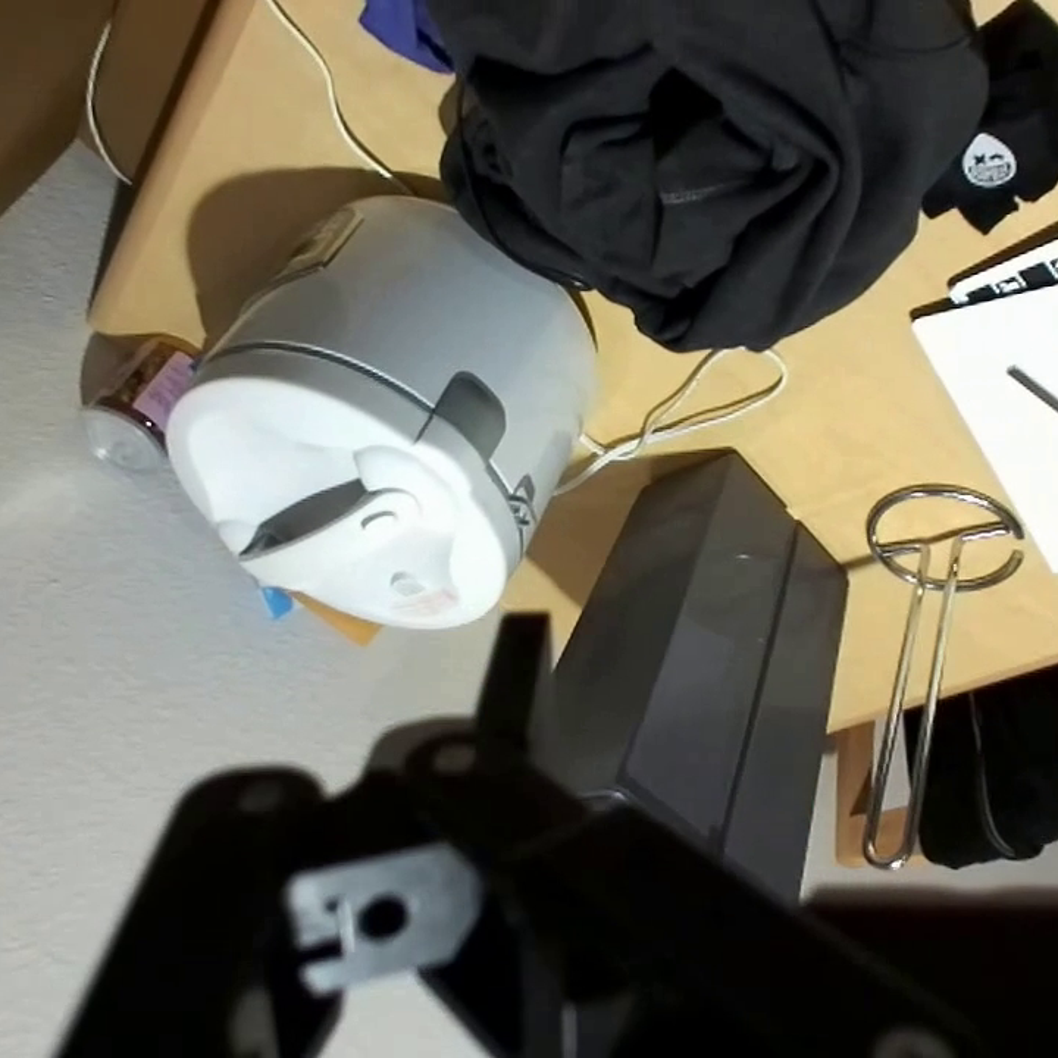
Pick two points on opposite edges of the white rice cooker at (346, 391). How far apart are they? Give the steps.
Real size: about 24.5 cm
Opposite edges: (230, 326), (547, 503)
Apparent size = sqrt((547 - 230)^2 + (503 - 326)^2) = 363 px
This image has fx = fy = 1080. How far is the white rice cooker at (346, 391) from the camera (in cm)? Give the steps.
Depth = focal length * real size / apparent size = 1080 * 24.5 / 363 = 72.9 cm
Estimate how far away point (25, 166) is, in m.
0.939
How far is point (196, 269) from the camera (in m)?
0.972
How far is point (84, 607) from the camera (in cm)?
99.2
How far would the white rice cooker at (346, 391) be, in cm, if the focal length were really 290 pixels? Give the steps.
Depth = focal length * real size / apparent size = 290 * 24.5 / 363 = 19.6 cm
